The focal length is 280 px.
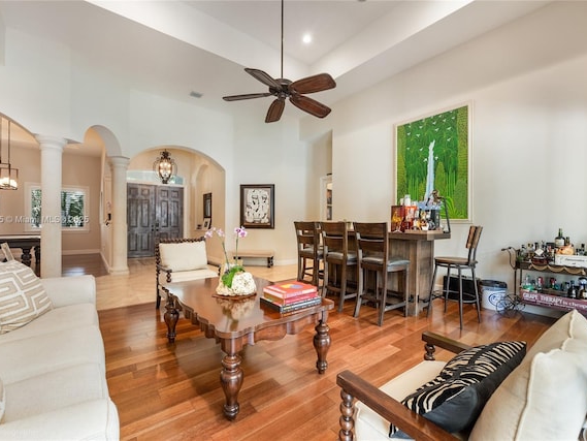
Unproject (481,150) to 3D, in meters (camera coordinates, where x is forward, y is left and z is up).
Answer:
(3.85, -2.53, 0.95)

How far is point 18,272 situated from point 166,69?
397cm

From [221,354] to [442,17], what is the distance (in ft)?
14.8

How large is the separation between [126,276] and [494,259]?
604 cm

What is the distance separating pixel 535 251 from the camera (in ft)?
10.3

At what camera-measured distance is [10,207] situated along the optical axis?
23.8 ft

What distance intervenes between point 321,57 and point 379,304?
14.2 ft

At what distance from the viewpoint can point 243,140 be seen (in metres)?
6.61

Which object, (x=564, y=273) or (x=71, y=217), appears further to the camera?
(x=71, y=217)

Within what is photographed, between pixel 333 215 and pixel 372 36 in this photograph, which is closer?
pixel 372 36

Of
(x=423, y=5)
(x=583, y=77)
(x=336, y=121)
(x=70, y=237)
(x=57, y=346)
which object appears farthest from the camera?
(x=70, y=237)

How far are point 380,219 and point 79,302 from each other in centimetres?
448

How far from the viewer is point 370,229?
306 centimetres

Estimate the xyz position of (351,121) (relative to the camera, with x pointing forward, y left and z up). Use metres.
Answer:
(5.66, -1.15, 1.98)

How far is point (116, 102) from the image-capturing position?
493 centimetres

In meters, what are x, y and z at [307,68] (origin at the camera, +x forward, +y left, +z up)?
(5.35, -0.27, 2.89)

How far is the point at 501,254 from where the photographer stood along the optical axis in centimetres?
368

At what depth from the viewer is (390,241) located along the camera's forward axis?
3639 millimetres

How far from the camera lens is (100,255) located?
26.3 ft

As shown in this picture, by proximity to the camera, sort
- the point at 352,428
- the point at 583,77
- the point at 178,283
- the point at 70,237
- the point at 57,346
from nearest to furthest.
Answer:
the point at 352,428, the point at 57,346, the point at 178,283, the point at 583,77, the point at 70,237

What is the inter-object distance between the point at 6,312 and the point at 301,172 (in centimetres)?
616

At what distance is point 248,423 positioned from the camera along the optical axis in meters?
1.52

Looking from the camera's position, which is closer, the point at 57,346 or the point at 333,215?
the point at 57,346
